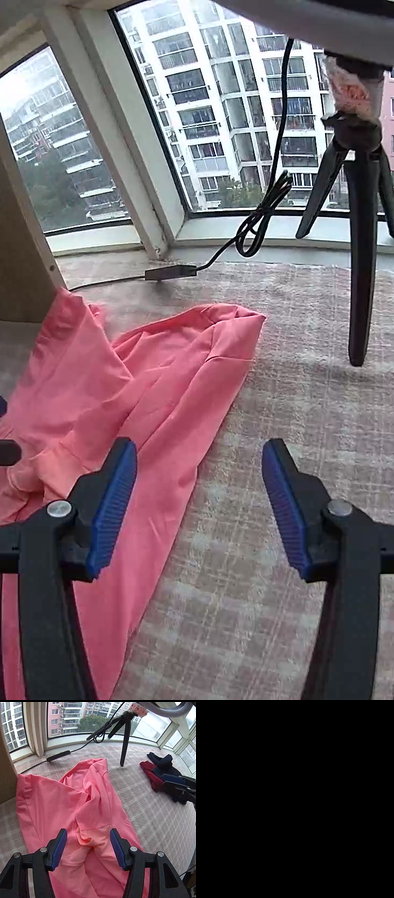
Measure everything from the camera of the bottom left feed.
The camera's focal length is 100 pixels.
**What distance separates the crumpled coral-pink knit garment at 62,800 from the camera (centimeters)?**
about 18.3cm

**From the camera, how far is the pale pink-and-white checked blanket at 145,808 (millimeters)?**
about 266mm

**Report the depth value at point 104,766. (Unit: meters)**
about 0.239m

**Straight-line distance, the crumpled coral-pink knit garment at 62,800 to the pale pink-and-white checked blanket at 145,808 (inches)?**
about 9.1in

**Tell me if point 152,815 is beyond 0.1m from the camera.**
yes

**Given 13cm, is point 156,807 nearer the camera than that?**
no

